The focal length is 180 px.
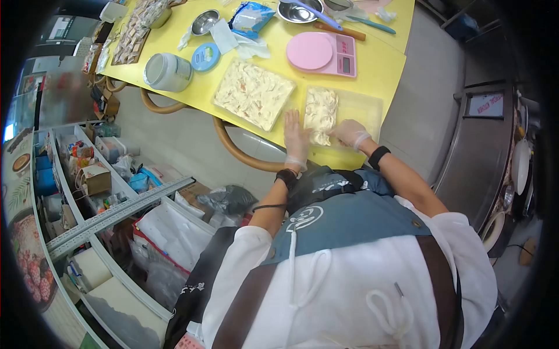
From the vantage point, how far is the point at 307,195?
41.1cm

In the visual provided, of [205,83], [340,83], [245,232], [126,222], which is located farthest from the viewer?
[126,222]

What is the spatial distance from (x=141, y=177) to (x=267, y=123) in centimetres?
123.5

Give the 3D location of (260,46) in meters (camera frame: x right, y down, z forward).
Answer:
(-0.051, -0.425, 0.484)

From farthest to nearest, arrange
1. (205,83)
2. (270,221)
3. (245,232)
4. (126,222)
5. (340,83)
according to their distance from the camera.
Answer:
(126,222), (205,83), (340,83), (270,221), (245,232)

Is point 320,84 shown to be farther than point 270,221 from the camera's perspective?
Yes

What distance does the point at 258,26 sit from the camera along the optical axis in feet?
1.480

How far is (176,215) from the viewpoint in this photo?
3.494 feet

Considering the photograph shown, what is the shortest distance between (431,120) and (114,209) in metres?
2.390

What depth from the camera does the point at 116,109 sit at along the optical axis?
1675 millimetres

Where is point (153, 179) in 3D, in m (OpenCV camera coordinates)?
(-1.021, 0.043, 1.249)

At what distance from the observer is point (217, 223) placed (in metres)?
1.245

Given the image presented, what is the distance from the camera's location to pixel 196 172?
62.70 inches

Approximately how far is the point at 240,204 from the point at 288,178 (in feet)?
3.136

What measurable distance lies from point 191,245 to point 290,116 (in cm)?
91.6

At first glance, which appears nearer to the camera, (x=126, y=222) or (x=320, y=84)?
(x=320, y=84)

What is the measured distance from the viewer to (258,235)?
309 millimetres

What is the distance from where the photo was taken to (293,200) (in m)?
0.410

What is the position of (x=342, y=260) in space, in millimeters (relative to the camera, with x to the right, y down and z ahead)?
(73, 94, 168)

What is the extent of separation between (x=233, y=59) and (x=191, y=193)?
1131 millimetres

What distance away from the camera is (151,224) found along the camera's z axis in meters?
0.846

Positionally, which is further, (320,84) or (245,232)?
(320,84)

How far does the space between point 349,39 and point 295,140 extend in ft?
1.279
